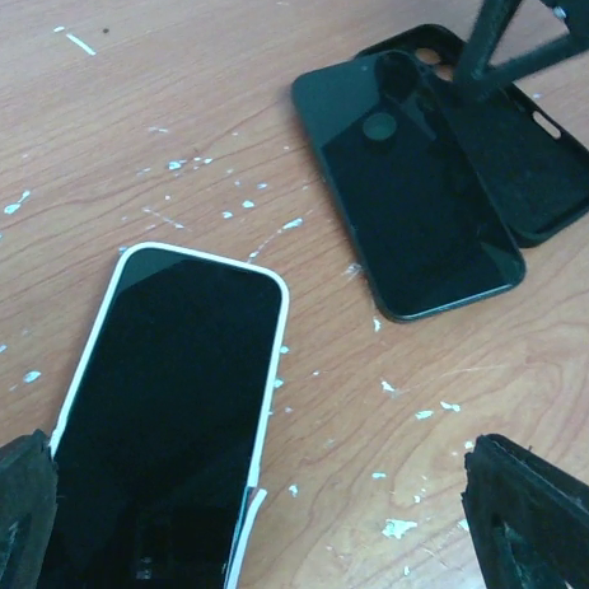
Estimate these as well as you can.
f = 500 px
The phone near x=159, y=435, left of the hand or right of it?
left

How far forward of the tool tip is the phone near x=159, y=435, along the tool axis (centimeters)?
7.2 cm

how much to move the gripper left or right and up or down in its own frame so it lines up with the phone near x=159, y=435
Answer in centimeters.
left by 3.7 cm and down by 5.7 cm

